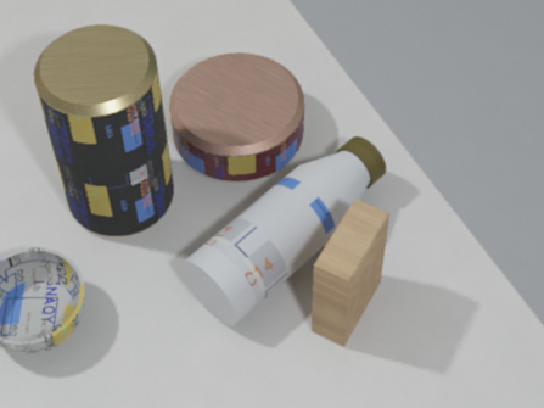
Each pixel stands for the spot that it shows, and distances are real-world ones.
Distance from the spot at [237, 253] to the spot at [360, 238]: 7 cm
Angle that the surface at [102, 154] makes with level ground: 90°
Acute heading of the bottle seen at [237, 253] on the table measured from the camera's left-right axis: 45°
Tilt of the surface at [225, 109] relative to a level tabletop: 0°
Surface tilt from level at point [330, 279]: 89°
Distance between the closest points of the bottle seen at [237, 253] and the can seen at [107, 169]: 4 cm
